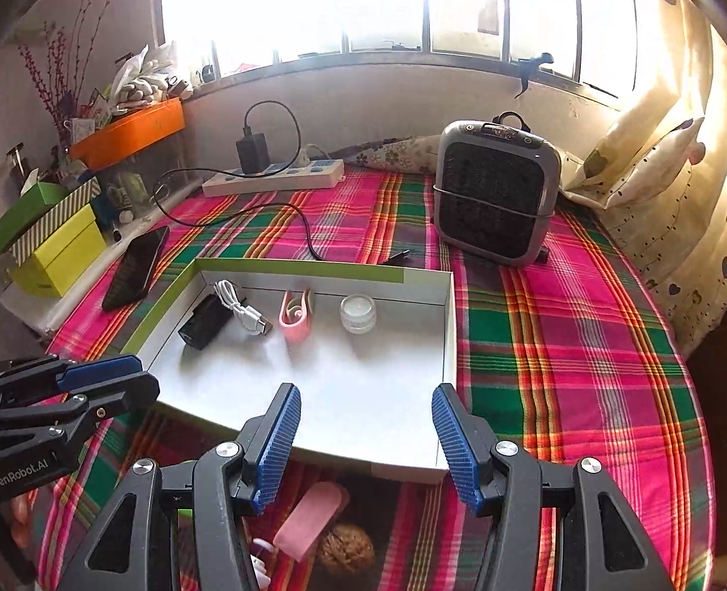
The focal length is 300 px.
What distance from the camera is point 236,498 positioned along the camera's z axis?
0.06 metres

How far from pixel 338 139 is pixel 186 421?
20.35 inches

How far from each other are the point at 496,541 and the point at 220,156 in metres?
0.72

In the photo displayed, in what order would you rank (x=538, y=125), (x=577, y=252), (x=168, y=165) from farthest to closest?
(x=168, y=165) → (x=538, y=125) → (x=577, y=252)

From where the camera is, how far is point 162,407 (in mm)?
158

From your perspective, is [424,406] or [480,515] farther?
[424,406]

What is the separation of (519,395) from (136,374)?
0.774 ft

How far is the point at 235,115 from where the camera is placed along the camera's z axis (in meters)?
0.50

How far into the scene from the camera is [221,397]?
19.1 centimetres

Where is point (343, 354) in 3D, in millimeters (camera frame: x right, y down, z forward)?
(-14, 42, 214)

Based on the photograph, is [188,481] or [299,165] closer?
[188,481]

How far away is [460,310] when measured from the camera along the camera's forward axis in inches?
9.54

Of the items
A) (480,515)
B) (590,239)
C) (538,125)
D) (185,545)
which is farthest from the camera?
(538,125)

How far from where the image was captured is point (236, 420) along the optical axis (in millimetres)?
177

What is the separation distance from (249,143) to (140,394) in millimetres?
444

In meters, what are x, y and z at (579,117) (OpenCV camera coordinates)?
(0.387, -0.330, 0.368)

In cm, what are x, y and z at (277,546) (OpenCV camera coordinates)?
(-4.4, 12.5, 10.8)

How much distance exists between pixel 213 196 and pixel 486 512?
0.58 meters

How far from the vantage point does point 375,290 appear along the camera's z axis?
0.25 m

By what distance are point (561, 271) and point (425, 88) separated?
0.37 metres

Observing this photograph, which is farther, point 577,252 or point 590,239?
point 590,239

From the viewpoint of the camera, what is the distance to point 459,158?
0.24 meters

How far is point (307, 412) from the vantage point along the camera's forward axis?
182 millimetres
